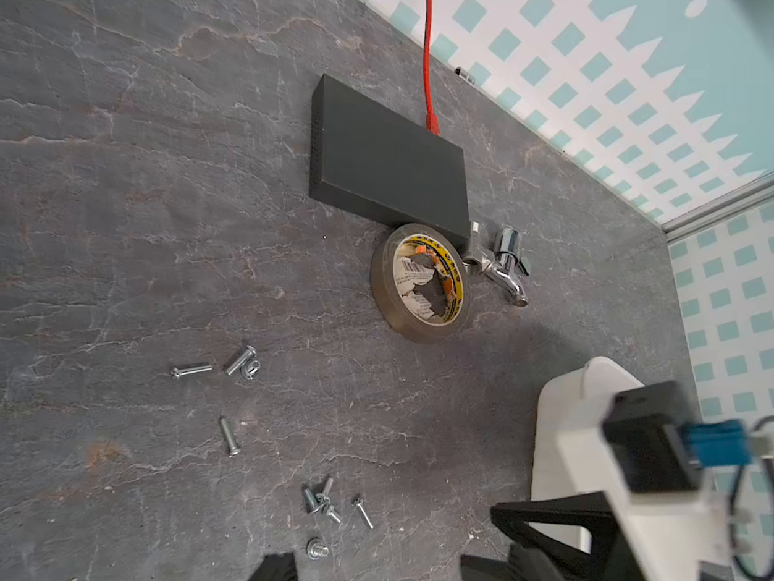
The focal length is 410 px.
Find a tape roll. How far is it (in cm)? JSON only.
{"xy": [417, 269], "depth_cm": 37.6}
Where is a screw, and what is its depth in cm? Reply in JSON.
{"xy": [314, 550], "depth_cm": 26.9}
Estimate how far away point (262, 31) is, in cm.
35.1
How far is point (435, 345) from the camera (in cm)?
37.4
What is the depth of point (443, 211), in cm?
39.1
